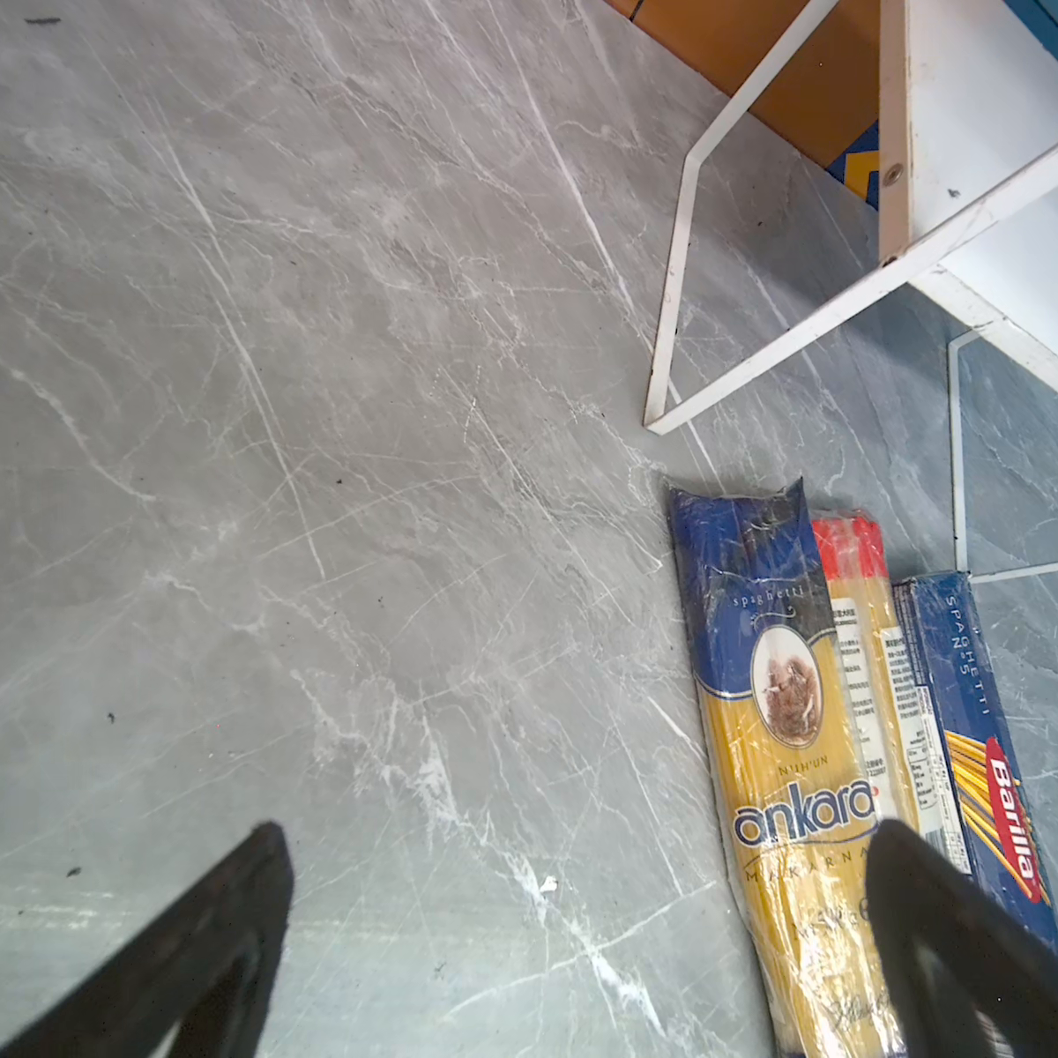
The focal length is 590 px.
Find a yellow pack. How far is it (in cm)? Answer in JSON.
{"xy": [793, 791], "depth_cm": 28.7}
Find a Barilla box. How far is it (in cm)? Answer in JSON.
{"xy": [964, 721], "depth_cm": 35.3}
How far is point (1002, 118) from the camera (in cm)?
26.4
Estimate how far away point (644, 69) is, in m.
0.414
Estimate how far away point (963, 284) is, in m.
0.212
